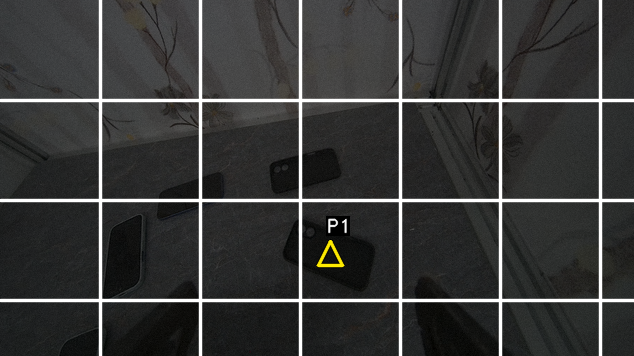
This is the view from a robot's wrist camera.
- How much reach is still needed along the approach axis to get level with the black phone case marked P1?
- 23.7 centimetres
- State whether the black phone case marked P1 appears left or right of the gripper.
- right
